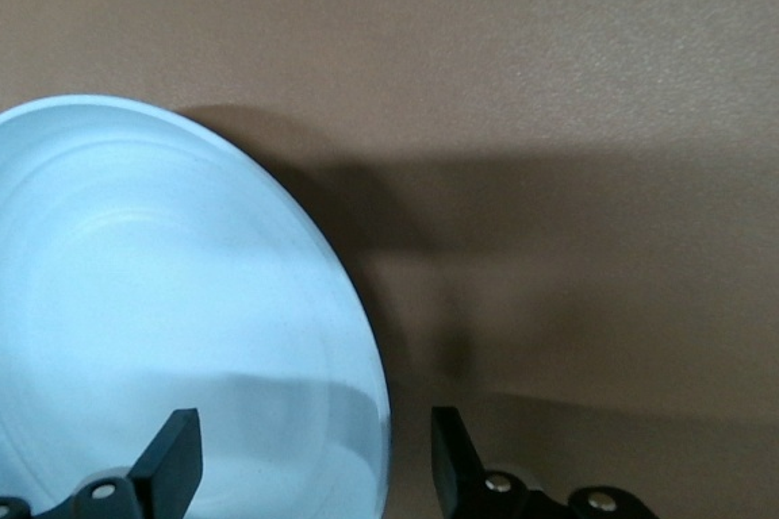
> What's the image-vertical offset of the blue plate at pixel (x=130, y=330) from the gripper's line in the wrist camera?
Jog 1.9 cm up.
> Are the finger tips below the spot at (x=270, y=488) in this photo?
No.
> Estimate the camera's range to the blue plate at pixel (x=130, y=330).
The blue plate at pixel (x=130, y=330) sits about 20.2 cm away.
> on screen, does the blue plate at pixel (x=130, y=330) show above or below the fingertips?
In the 2D image, the blue plate at pixel (x=130, y=330) is above the fingertips.
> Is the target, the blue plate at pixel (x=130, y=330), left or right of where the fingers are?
The blue plate at pixel (x=130, y=330)? left.
